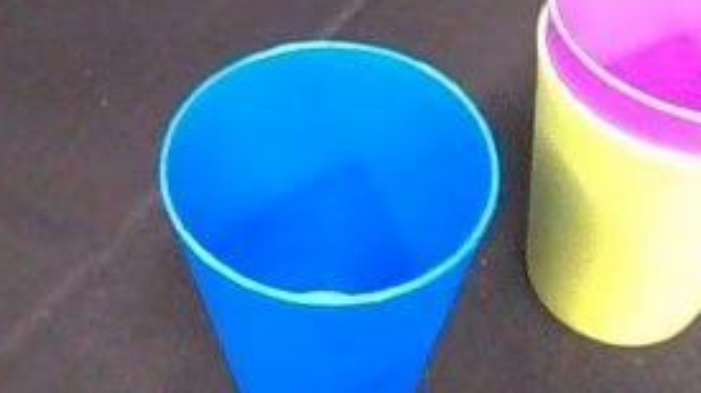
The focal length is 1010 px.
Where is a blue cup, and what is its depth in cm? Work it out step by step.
Position in the image: (327, 167)
Edge pixels: (278, 47), (416, 388)
Apparent span = √((416 - 278)² + (388 - 47)²) = 368 px
Physical span ≈ 7.9 cm
Depth = focal length · physical span / apparent span = 1010 · 7.9 / 368 = 21.7 cm
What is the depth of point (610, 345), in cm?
24.9
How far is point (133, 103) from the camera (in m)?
0.315
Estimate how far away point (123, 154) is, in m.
0.301
